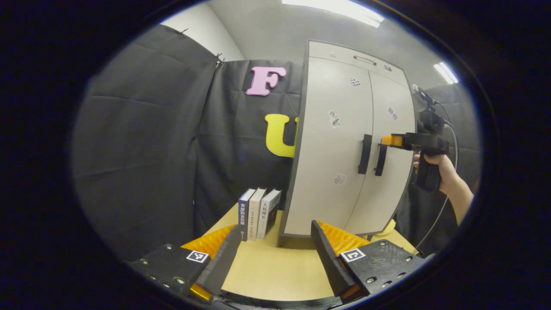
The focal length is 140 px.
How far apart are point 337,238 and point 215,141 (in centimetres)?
43.5

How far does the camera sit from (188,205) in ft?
1.190

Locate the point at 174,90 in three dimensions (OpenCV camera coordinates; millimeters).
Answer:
(-280, -212, 259)

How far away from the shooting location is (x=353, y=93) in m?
0.176

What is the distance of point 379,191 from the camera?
19.4cm

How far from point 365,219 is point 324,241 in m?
0.194

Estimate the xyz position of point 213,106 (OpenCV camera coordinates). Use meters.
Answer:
(-0.212, -0.195, 0.406)

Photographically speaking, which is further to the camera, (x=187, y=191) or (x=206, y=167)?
(x=206, y=167)

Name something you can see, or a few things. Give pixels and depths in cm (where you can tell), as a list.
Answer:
- pale grey shoe cabinet (336,142): 19.3 cm
- handles (365,155): 17.4 cm
- wooden table (275,271)

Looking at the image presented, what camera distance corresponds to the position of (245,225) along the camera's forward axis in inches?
9.66

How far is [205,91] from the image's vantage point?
37.8cm

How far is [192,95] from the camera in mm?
332

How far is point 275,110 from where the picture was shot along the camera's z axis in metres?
0.418

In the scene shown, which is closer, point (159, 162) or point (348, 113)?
point (348, 113)

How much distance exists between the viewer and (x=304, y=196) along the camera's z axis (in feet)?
0.693

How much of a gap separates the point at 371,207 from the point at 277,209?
222mm

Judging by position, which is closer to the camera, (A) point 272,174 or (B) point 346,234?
(B) point 346,234

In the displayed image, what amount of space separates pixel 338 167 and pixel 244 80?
0.447 m
